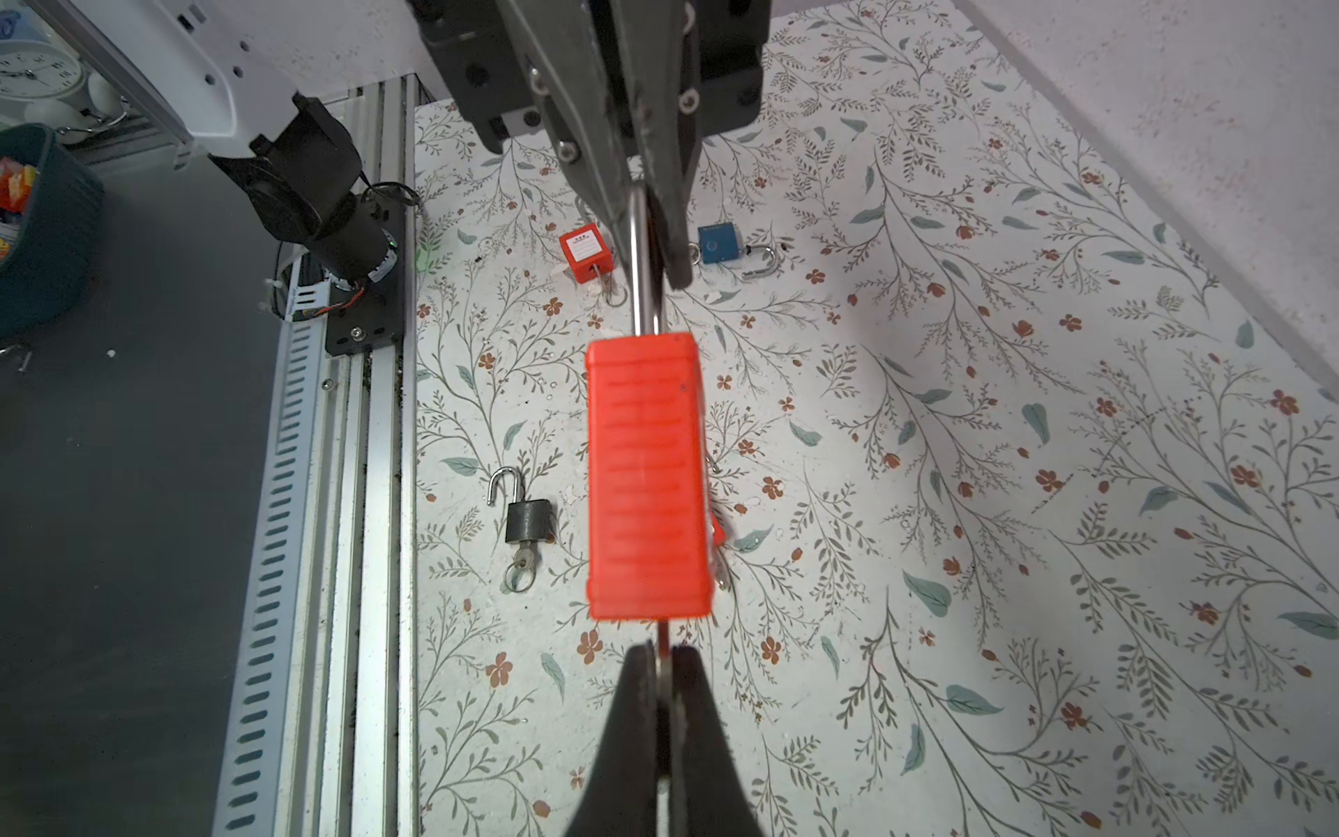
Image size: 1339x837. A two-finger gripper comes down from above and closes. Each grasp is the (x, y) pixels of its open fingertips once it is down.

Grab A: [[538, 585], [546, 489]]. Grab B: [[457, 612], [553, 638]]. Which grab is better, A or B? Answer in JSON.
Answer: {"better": "A", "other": "misses"}

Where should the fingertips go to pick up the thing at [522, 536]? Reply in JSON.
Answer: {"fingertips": [[496, 526], [566, 517]]}

